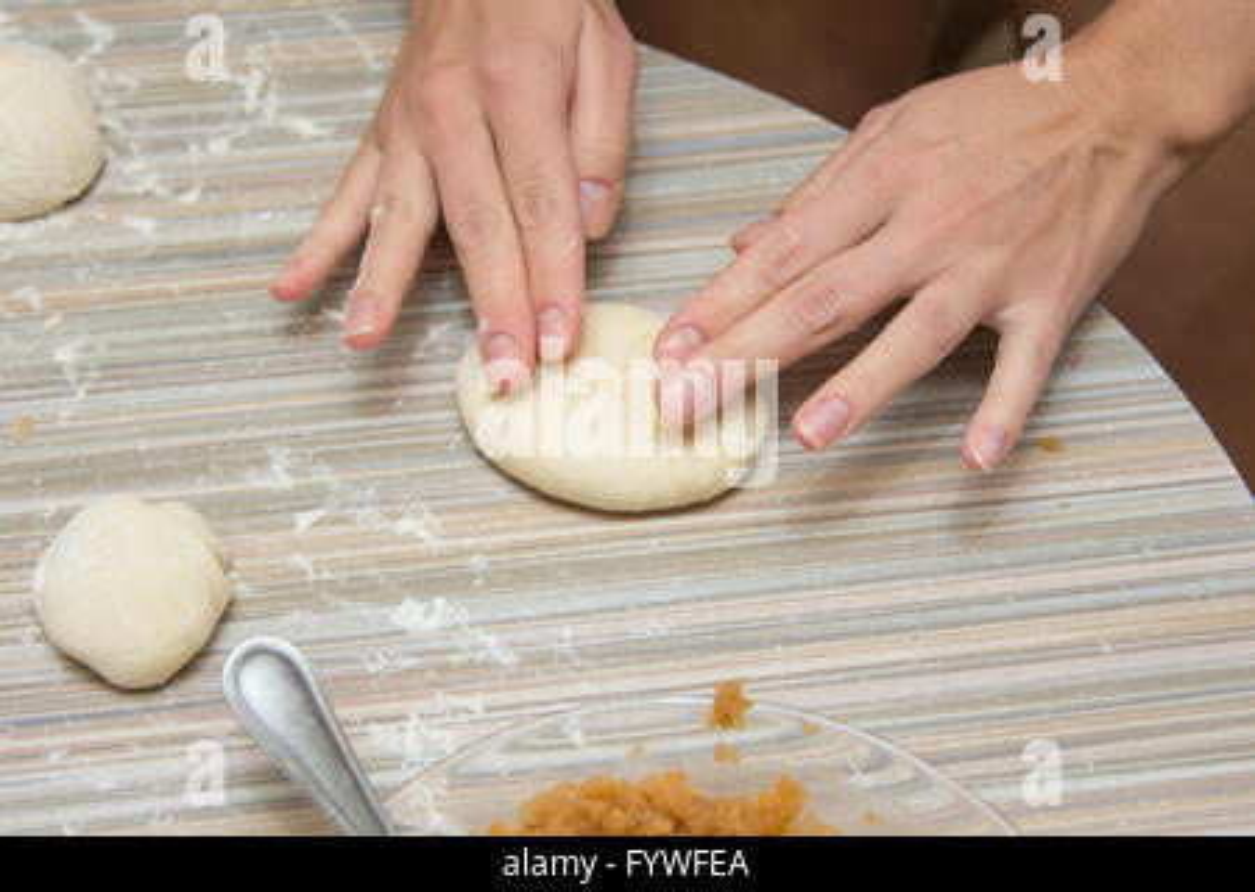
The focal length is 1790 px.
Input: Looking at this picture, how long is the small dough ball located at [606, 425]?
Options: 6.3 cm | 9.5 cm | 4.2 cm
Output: 9.5 cm
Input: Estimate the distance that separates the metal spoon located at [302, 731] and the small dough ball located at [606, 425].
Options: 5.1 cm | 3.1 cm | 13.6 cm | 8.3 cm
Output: 13.6 cm
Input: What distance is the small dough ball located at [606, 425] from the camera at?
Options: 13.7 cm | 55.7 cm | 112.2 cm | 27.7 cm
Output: 55.7 cm
